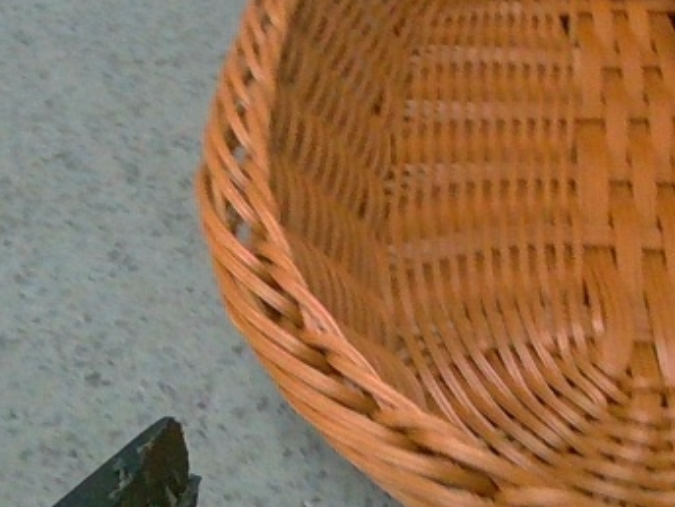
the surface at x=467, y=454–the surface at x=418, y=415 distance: 1.1 centimetres
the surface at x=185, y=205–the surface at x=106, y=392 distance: 7.3 centimetres
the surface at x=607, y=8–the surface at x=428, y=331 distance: 16.7 centimetres
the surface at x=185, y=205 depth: 27.0 centimetres
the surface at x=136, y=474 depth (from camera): 8.8 centimetres
